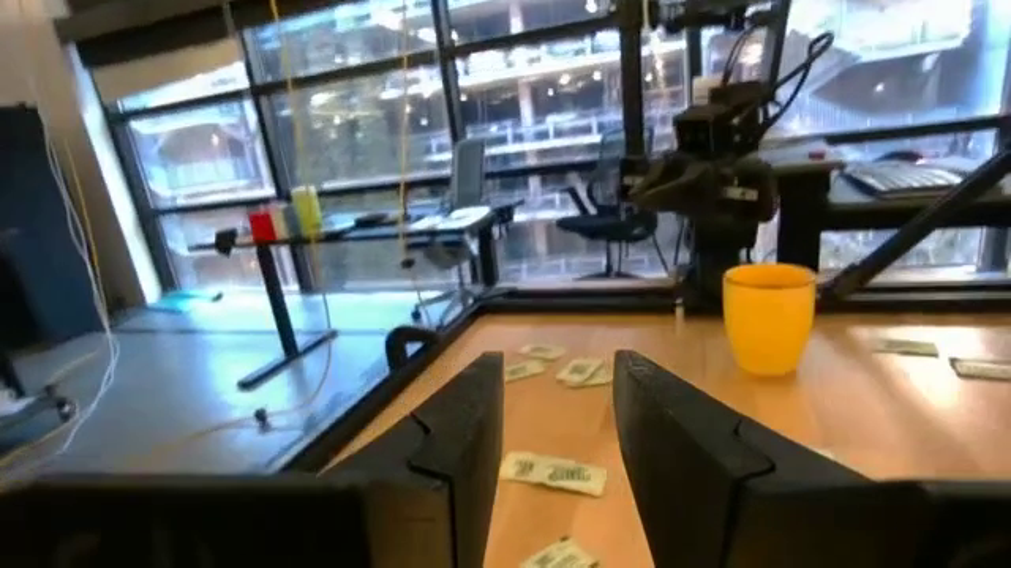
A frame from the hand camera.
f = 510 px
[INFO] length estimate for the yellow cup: 0.123 meters.
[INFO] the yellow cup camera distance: 0.504 meters.
